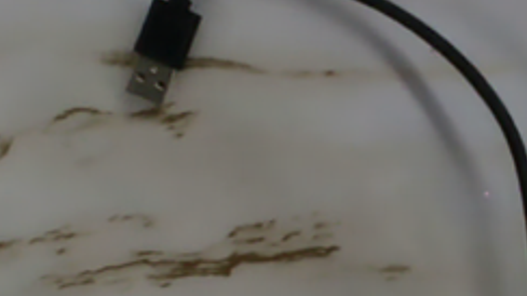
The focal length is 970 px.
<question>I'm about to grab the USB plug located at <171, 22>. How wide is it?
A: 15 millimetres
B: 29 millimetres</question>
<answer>A</answer>
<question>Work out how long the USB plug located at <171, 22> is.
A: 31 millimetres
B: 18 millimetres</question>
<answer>A</answer>
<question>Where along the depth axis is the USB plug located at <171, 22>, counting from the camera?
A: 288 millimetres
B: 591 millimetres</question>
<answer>A</answer>
